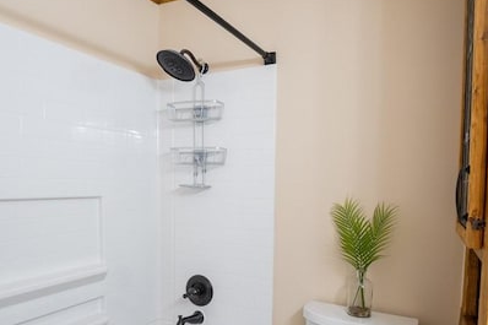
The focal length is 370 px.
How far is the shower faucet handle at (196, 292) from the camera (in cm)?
204.7
